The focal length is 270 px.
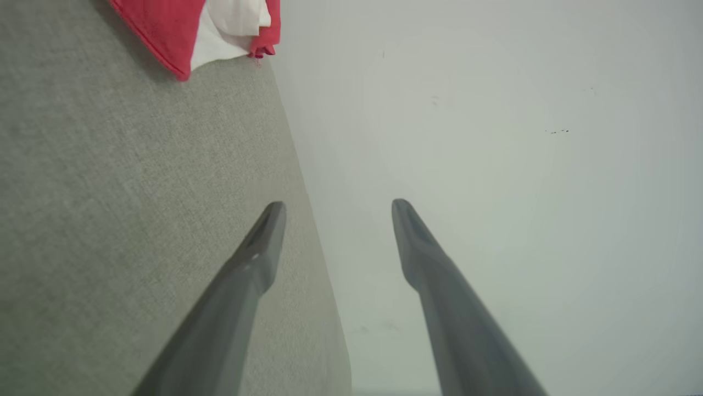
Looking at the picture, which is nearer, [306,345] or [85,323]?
[85,323]

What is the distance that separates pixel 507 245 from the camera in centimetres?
71.2

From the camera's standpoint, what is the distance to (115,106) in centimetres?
13.0

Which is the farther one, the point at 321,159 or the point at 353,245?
the point at 353,245

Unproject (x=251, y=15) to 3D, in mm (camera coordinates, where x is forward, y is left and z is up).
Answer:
(205, 76, 135)

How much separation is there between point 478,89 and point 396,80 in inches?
6.48

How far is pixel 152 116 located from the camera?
15.0 centimetres

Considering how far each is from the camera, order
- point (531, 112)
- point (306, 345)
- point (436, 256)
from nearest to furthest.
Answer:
point (436, 256), point (306, 345), point (531, 112)

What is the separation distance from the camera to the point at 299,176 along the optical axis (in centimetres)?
38.4

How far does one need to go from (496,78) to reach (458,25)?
127mm

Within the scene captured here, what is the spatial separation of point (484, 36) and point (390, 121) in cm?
22.9

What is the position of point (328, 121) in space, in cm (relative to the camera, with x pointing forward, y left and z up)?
(57.9, 4.7, 14.6)

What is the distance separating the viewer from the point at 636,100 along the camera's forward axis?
0.52 m

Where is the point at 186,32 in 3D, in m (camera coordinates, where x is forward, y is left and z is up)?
(0.136, 0.085, 0.081)

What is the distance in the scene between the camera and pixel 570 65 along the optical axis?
1.636 ft

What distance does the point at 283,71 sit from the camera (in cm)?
53.6

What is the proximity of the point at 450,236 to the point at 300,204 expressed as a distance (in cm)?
48.2

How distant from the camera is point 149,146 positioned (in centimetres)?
14.7

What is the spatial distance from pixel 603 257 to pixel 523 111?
1.693 feet

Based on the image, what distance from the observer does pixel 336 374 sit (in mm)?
456

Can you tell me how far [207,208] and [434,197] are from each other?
557 mm

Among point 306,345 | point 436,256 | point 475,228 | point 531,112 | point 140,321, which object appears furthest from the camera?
point 475,228

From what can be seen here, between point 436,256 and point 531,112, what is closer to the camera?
point 436,256
